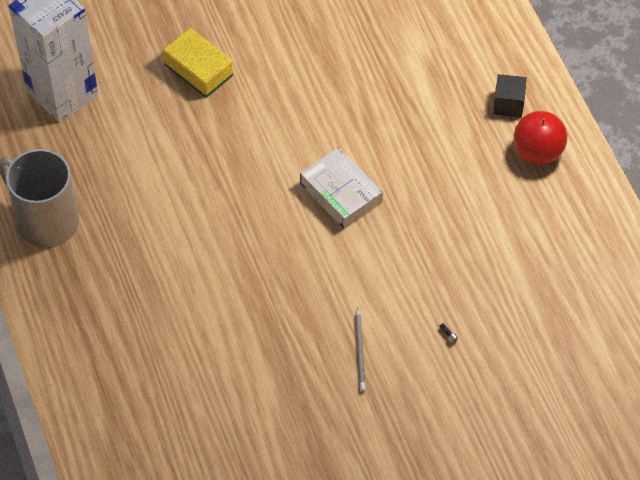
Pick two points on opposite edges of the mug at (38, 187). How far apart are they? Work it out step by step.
True span ~ 13.3 cm
Edges: (30, 151), (52, 246)
Span in pixels = sqrt((52 - 30)**2 + (246 - 151)**2) = 98 px
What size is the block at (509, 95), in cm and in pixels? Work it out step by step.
True span ~ 5.5 cm
Edges: (507, 115), (512, 76)
Span in pixels = sqrt((512 - 507)**2 + (115 - 76)**2) = 39 px
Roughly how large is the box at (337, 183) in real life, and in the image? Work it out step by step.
True span ~ 9.8 cm
Edges: (316, 163), (366, 212)
Span in pixels = sqrt((366 - 316)**2 + (212 - 163)**2) = 70 px
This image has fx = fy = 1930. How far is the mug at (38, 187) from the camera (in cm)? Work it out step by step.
Depth = focal length * true span / span in pixels = 1930 * 13.3 / 98 = 261.9 cm
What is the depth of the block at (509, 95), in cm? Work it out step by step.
Depth = focal length * true span / span in pixels = 1930 * 5.5 / 39 = 272.2 cm
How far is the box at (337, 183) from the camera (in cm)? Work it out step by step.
Depth = focal length * true span / span in pixels = 1930 * 9.8 / 70 = 270.2 cm
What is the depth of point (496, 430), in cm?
246.8
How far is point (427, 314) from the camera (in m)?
2.556
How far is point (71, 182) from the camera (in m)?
2.545
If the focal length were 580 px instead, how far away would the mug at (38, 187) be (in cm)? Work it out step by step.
Depth = focal length * true span / span in pixels = 580 * 13.3 / 98 = 78.7 cm
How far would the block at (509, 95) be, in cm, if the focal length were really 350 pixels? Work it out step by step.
Depth = focal length * true span / span in pixels = 350 * 5.5 / 39 = 49.4 cm
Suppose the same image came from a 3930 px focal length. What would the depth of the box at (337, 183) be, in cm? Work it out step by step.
Depth = focal length * true span / span in pixels = 3930 * 9.8 / 70 = 550.2 cm
